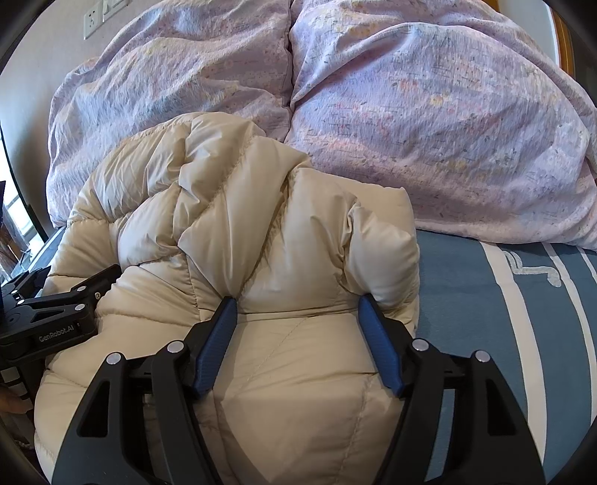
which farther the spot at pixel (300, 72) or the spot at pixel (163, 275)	The spot at pixel (300, 72)
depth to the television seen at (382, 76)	Can't see any television
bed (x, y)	(485, 298)
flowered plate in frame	No
